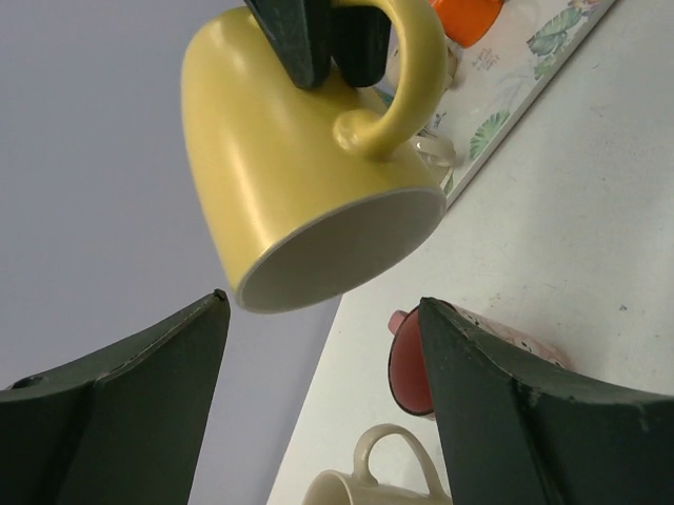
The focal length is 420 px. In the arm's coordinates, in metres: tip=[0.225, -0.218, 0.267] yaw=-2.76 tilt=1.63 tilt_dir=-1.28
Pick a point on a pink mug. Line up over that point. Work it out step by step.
Pink mug: pixel (411, 363)
Where the gripper would land: right of the picture
Offset right in the picture ≈ -0.121 m
Offset up in the picture ≈ 0.087 m
Picture right, in the arm's axes = (cos(yaw), sin(yaw)) = (cos(-2.76), sin(-2.76)) = (-0.928, -0.372)
Picture up, in the arm's axes = (-sin(yaw), cos(yaw)) = (0.372, -0.928)
Move = offset right × picture right + offset up × picture up = -0.121 × (-0.928, -0.372) + 0.087 × (0.372, -0.928) = (0.145, -0.036) m
New position = tip + move = (0.225, -0.218) + (0.145, -0.036) = (0.370, -0.254) m
Distance to move = √(0.145² + (-0.036)²) = 0.149 m
Already lined up (within 0.02 m)? 0.149 ≥ 0.02, so no
